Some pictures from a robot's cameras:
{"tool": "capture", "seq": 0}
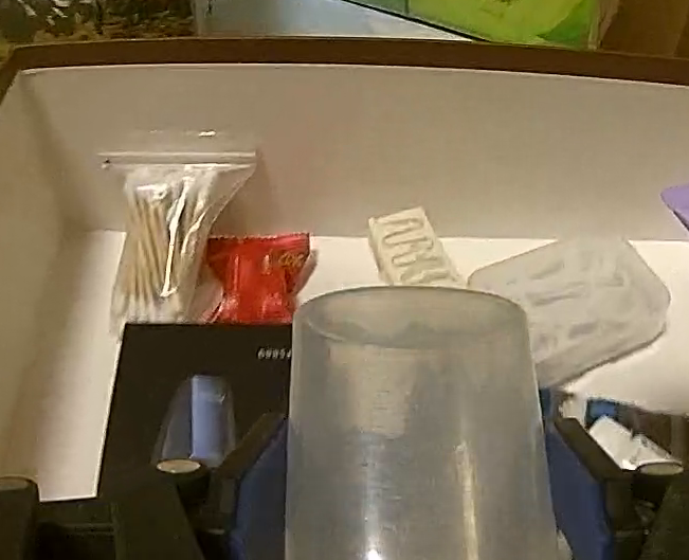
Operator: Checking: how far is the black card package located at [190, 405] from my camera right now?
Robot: About 28.5 cm.
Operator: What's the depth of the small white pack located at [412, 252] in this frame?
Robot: About 33.6 cm.
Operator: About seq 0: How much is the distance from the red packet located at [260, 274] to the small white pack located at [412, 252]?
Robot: About 6.9 cm.
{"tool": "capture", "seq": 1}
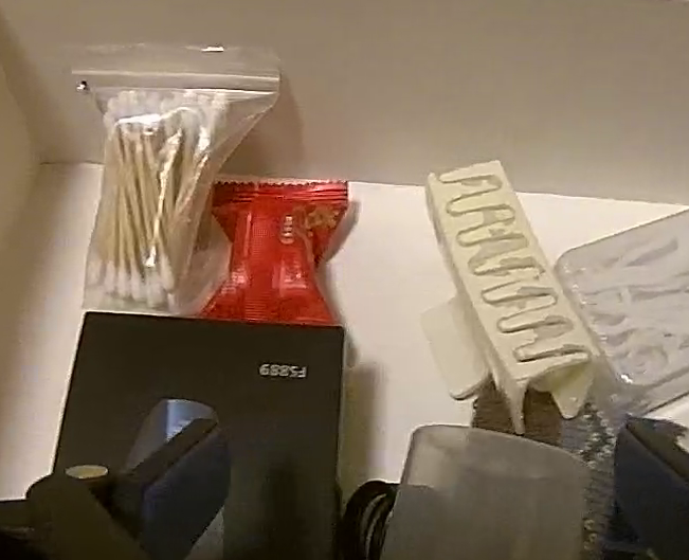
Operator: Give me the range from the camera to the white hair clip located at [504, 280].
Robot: About 23.3 cm.
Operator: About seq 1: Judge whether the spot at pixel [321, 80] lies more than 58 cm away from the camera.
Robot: No.
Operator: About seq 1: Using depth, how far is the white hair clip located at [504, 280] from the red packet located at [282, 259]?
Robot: About 7.2 cm.
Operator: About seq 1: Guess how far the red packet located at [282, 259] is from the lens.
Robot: About 25.6 cm.
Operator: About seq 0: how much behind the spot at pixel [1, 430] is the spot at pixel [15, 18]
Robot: About 8.7 cm.
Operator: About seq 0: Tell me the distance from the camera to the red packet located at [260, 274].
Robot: About 35.0 cm.
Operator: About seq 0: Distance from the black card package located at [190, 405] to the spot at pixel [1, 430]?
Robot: About 9.5 cm.
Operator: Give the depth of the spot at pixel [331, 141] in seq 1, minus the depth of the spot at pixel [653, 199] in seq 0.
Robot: -8.8 cm.
